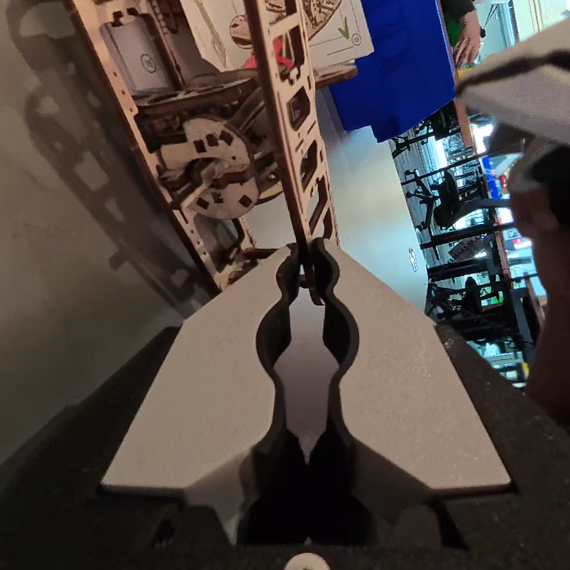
depth of the point at column 351, row 111: 38.1 centimetres
camera range to the point at column 413, row 518: 5.8 centimetres
distance the point at column 185, row 404 to the point at column 351, row 111: 36.2 centimetres
